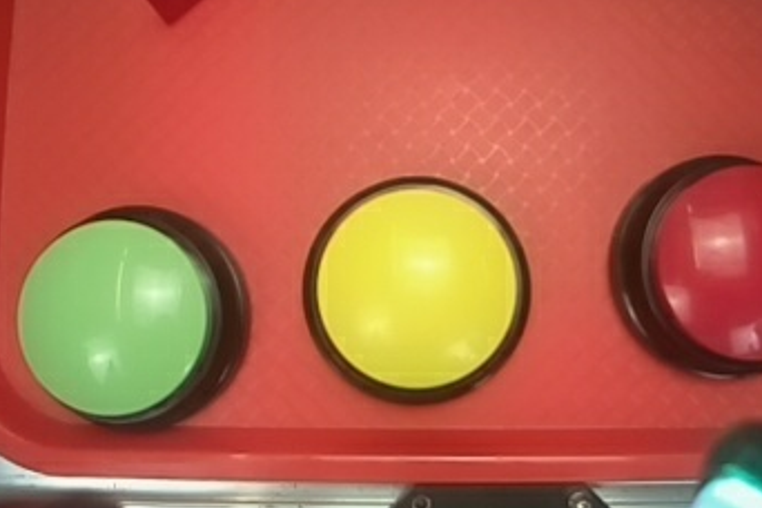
**Question:** with the yellow button @ [417, 288] as reference, is the red tray @ [426, 67] up or down in the image
A. down B. up
**Answer:** B.

**Question:** Would the robot find the yellow button @ [417, 288] narrow enough for its fingers, which open to 0.041 metres?
A. No B. Yes
**Answer:** A.

**Question:** To reach the pale green button @ [119, 317], which vertical direction in the picture must the red tray @ [426, 67] travel?
A. down B. up
**Answer:** A.

